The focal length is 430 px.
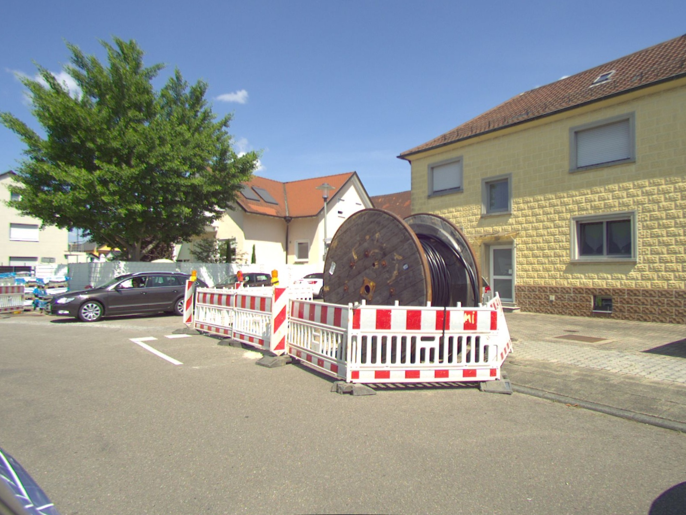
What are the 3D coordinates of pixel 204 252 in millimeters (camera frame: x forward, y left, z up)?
(24053, 7745, 268)

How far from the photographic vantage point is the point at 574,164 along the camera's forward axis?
1382 centimetres

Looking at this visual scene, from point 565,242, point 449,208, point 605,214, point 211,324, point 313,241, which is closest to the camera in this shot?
point 211,324

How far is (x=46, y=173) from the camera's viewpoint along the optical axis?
52.3ft

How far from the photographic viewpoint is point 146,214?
17.4 meters

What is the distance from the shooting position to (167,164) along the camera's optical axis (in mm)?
16136

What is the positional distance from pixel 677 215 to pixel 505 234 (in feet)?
15.6

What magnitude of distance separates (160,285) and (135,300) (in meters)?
1.42

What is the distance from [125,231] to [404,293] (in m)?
15.7

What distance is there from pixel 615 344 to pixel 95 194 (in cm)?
1728

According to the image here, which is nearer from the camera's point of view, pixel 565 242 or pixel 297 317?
pixel 297 317

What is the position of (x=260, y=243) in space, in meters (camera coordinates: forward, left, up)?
(27.71, 5.33, 0.86)

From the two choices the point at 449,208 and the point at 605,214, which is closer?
the point at 605,214

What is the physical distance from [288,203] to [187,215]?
44.3 ft

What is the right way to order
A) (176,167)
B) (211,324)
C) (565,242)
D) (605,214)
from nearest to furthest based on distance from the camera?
(211,324)
(605,214)
(565,242)
(176,167)

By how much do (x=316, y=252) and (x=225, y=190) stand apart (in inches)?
379

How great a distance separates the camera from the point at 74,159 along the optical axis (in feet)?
54.8

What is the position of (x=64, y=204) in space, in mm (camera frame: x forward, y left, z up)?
(16075, 10359, 1900)

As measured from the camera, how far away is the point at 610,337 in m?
9.39

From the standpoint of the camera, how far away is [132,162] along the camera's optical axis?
63.8ft

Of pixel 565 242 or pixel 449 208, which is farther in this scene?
pixel 449 208

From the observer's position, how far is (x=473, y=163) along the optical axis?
55.3 ft

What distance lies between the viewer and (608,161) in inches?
517
